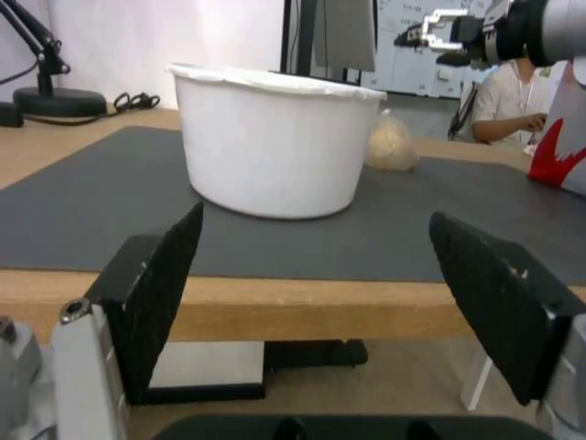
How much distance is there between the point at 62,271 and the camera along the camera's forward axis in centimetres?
20.2

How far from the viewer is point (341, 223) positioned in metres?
0.31

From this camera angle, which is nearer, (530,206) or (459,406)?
(530,206)

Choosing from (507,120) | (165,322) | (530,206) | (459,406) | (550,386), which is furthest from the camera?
(507,120)

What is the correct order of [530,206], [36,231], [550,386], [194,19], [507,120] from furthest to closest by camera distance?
[507,120] → [194,19] → [530,206] → [36,231] → [550,386]

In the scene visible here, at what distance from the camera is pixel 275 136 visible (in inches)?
9.96

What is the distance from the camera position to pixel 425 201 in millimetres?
391

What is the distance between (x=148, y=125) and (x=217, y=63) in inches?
10.65

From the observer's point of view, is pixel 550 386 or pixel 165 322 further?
pixel 165 322

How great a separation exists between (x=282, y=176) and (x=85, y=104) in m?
0.51

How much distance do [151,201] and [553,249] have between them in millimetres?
428

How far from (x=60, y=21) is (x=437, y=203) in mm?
878

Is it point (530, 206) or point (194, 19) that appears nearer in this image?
point (530, 206)

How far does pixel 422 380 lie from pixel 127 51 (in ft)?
4.50

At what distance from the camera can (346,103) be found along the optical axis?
0.859 feet

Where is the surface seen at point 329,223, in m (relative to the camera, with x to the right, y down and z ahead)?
(0.038, 0.001, 0.305)

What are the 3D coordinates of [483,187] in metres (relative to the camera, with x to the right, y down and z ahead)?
(0.309, -0.041, 0.479)

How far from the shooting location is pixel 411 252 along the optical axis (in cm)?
27.7

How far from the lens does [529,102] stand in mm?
1997

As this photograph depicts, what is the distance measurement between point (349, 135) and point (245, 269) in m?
0.14

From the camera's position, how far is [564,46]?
0.36 metres

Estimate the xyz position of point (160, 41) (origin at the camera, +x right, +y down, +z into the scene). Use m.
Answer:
(-0.335, -0.342, 0.746)

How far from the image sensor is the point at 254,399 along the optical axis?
1.09 metres
